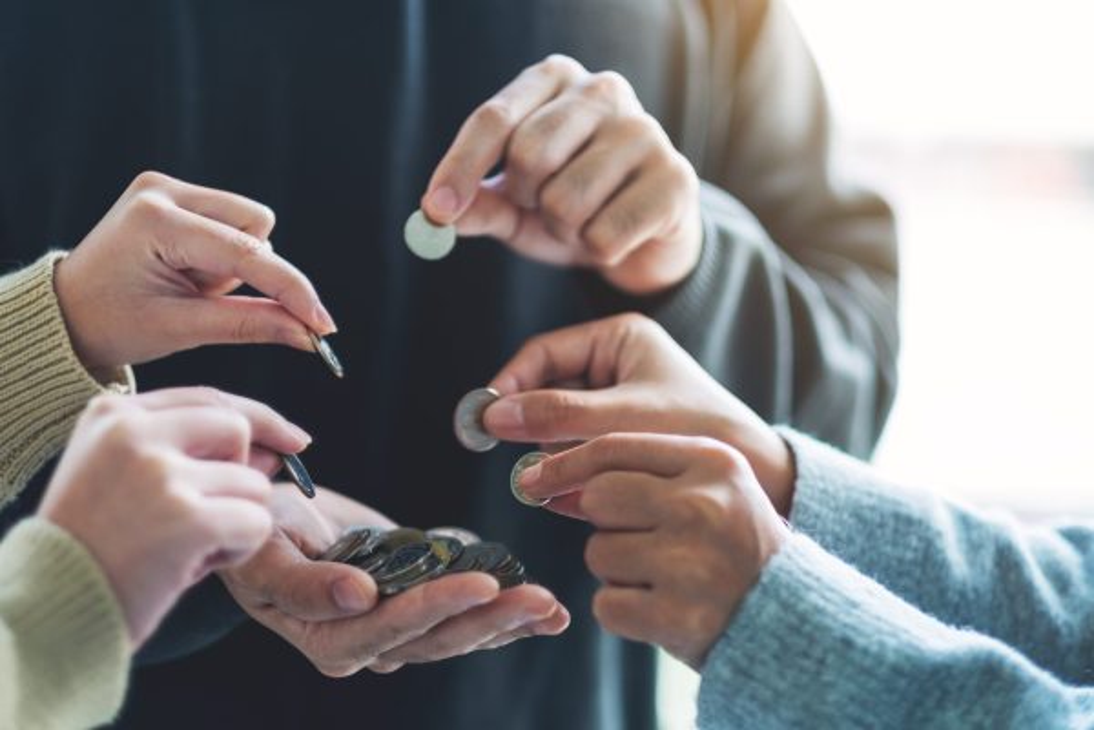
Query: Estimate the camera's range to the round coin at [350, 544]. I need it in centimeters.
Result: 69.5 cm
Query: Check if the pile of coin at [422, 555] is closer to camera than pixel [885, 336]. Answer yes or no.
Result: yes
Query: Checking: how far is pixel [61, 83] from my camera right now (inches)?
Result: 26.9 in
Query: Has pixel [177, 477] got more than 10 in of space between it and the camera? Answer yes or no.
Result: yes
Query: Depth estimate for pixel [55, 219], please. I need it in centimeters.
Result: 69.3 cm
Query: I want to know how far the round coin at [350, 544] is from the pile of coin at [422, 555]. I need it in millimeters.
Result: 33 mm
